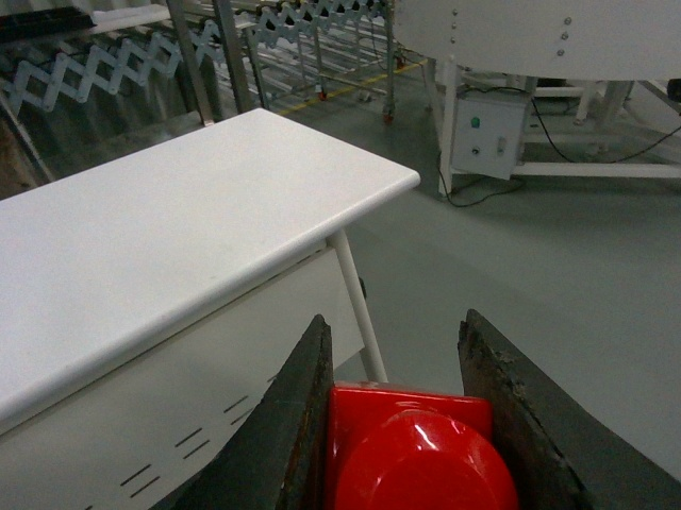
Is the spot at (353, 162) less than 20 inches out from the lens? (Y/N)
N.
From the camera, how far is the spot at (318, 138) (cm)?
80.9
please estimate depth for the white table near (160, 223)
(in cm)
65.0
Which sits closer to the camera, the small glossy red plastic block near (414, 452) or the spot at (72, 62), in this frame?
small glossy red plastic block near (414, 452)
